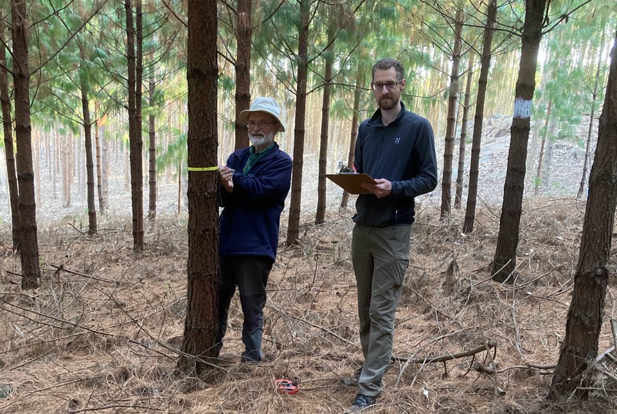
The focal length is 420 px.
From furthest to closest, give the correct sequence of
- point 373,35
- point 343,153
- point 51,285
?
point 343,153
point 373,35
point 51,285

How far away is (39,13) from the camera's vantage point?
5.31m

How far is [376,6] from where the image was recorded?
6492mm

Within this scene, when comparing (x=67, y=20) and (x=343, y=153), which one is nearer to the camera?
(x=67, y=20)

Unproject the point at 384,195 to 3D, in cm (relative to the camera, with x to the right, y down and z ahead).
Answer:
(42, -6, 232)

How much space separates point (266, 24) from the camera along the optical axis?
20.1 ft

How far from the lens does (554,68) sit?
43.7 ft

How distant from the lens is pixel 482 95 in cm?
625

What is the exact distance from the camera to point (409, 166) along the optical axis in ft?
8.17

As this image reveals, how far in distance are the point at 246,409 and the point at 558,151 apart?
24.3m

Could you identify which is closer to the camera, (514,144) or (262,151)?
(262,151)

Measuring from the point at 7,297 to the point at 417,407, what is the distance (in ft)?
13.1

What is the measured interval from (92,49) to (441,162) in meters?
19.6

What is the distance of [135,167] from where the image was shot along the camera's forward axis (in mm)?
6379

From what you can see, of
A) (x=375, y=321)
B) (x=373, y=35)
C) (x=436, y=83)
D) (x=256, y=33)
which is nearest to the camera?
(x=375, y=321)

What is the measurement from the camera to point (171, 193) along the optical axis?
24359mm

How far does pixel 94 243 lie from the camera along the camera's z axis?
694 cm

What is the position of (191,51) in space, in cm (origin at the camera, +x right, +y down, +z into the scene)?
(-66, -87, 235)

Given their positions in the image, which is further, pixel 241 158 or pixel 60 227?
pixel 60 227

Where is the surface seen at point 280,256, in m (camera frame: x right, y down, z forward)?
(-0.40, 0.71, 6.05)

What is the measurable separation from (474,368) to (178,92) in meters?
9.76

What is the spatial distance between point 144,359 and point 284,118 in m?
13.0

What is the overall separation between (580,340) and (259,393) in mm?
1812
